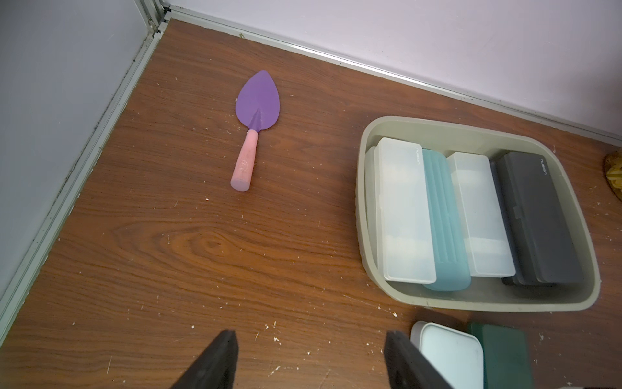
Scanning the photo from its left edge to its right, does the centre come before or after the white case near x=489, y=254? before
Which side of the pink handle is its near side to the gripper, left or right, as the camera sees it? right
Swinging the camera to the right, is the pale blue case near x=452, y=270 lost from view later or earlier than the middle of the current shot? later
Relative to the gripper in the camera image, which side does the pink handle leave unoccupied, right or left? right
Which half of a non-mirrored copy of this photo contains the pale blue case near x=452, y=270, right or left? right
